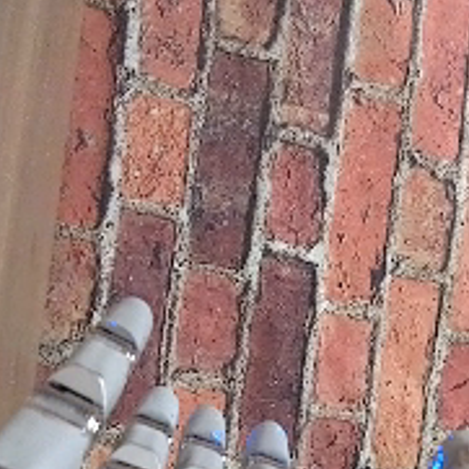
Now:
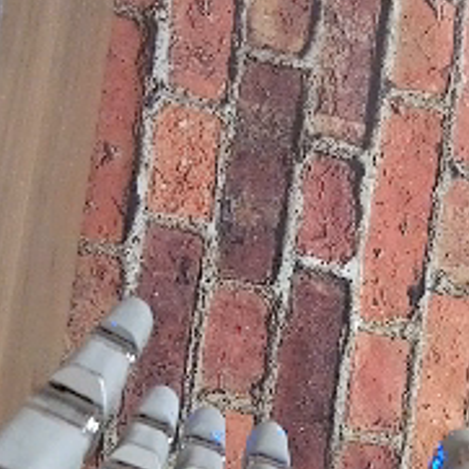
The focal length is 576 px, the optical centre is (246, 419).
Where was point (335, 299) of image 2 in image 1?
[302, 282]
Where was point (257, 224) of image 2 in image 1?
[227, 210]
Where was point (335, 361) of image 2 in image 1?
[302, 341]
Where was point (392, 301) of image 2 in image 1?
[355, 284]
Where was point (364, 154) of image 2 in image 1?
[327, 143]
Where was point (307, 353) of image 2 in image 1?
[275, 334]
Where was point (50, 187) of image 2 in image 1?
[31, 176]
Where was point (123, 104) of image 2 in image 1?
[95, 92]
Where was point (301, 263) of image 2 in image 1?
[270, 247]
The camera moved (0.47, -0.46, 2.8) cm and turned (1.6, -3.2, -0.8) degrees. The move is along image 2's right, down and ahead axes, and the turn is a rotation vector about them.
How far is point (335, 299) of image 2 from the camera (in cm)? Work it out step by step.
Same point in image 1: (302, 282)
Lens distortion: small, but non-square pixels can throw off triangulation
Estimated depth ~ 52.8 cm
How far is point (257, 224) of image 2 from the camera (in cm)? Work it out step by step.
Same point in image 1: (227, 210)
Lens distortion: small, but non-square pixels can throw off triangulation
Estimated depth ~ 51.6 cm
